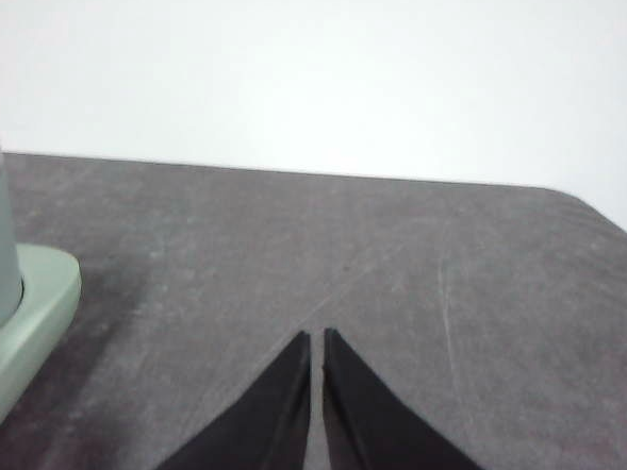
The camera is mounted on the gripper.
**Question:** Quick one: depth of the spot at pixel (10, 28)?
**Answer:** Close to 63.7 cm.

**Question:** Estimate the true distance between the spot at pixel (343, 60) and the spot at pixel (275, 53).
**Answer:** My estimate is 9.3 cm.

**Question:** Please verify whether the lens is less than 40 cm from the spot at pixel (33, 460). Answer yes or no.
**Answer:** yes

